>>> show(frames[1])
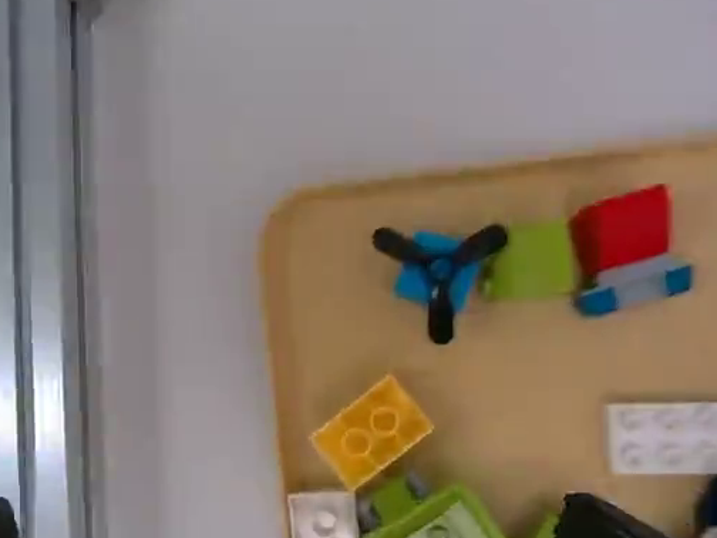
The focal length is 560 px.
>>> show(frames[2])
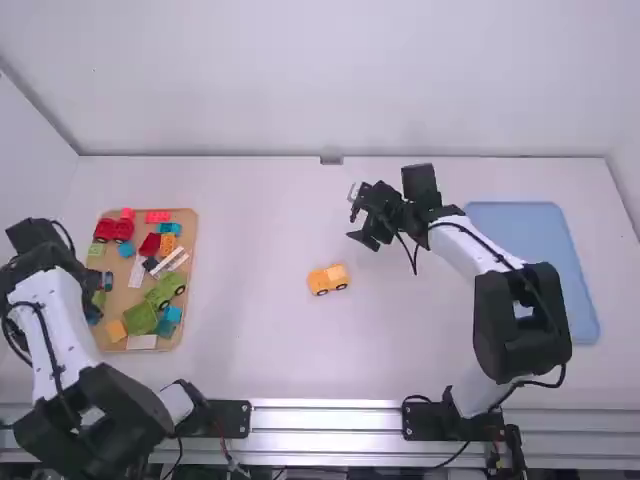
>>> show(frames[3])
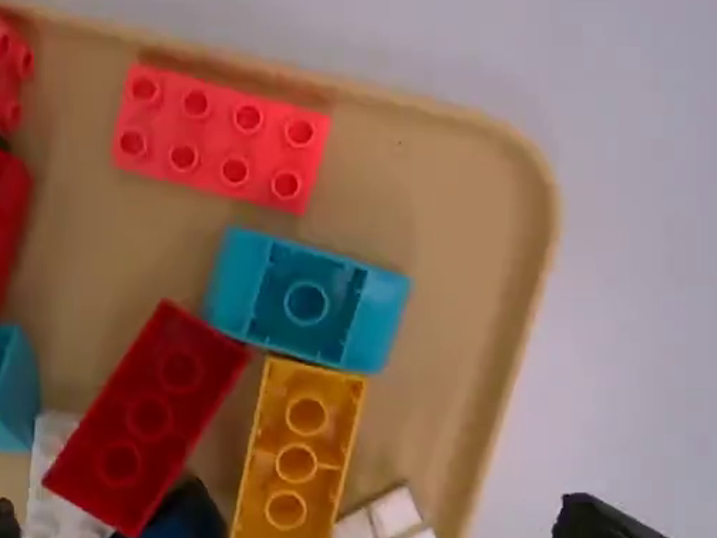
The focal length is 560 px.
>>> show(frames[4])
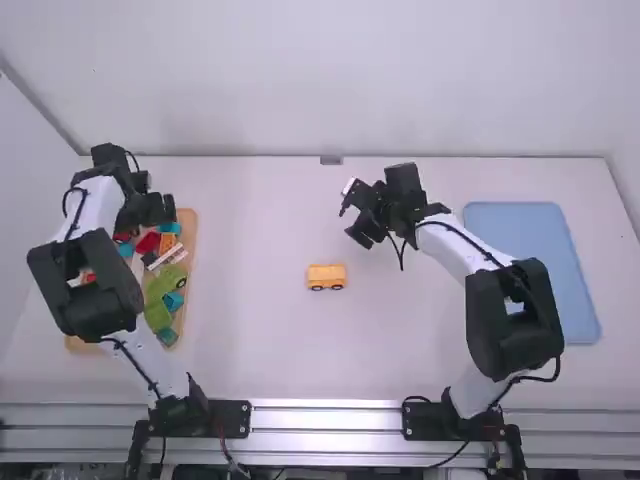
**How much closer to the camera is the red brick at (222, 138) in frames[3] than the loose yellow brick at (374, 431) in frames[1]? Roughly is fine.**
9 cm

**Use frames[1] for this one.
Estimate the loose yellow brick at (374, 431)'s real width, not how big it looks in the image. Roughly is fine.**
3 cm

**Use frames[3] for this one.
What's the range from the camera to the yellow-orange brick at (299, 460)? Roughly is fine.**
18 cm

